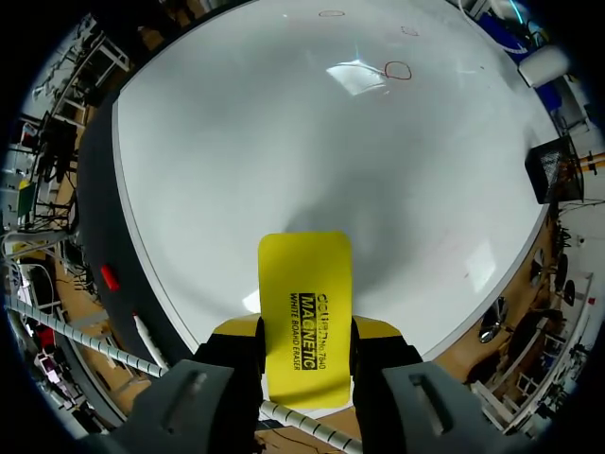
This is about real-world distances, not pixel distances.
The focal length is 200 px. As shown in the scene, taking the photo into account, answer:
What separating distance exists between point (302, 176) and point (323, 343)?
119mm

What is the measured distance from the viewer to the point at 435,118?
0.479ft

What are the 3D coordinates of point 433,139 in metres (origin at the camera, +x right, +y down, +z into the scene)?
(0.119, -0.087, 0.147)

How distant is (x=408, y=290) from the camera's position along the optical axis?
0.488 feet

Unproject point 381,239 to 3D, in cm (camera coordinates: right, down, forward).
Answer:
(5.8, 0.6, 15.0)

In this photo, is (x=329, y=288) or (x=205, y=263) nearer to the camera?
(x=329, y=288)

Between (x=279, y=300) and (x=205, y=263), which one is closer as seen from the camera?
(x=279, y=300)

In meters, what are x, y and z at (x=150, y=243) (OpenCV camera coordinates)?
(-0.163, 0.012, 0.160)

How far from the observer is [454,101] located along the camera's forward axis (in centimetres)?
14.4

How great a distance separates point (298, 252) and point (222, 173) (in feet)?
0.356

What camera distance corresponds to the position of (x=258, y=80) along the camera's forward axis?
0.506ft

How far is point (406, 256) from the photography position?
0.149 m

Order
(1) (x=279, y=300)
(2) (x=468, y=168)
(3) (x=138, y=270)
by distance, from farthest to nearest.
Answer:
1. (3) (x=138, y=270)
2. (2) (x=468, y=168)
3. (1) (x=279, y=300)

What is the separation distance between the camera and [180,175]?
158mm

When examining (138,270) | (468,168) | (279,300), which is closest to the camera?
(279,300)

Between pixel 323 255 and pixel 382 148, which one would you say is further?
pixel 382 148

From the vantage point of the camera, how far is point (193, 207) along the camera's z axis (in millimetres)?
157

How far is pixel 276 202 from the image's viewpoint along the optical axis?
15.3cm

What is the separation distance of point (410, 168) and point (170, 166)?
22.7cm

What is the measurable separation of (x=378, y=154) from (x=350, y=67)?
106 mm

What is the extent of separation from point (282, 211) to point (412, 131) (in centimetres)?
13.8

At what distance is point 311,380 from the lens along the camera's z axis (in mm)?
81

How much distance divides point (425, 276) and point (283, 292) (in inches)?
5.03
